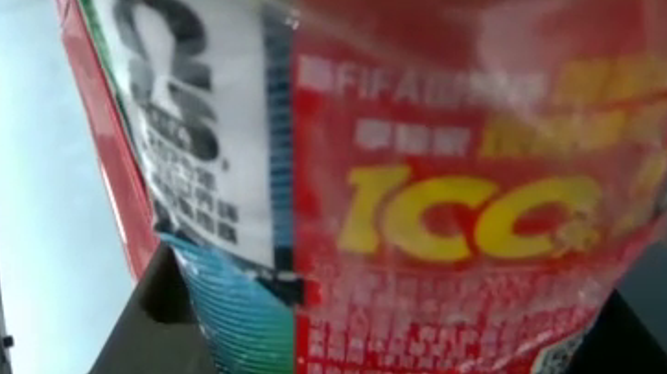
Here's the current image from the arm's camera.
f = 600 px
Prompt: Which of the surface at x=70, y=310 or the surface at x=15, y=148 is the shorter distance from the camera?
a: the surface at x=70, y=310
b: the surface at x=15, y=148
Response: a

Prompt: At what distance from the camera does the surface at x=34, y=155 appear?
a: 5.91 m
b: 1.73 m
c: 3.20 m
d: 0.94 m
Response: b

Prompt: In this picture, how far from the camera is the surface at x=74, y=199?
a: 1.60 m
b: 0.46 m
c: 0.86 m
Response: a

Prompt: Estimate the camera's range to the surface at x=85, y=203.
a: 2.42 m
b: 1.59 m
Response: b

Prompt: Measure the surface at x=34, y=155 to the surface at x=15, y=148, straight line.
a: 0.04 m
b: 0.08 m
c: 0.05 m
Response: b

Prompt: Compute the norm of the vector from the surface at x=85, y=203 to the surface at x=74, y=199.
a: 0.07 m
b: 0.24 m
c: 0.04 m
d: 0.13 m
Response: c

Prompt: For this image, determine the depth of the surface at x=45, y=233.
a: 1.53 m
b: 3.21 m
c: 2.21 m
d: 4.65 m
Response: a

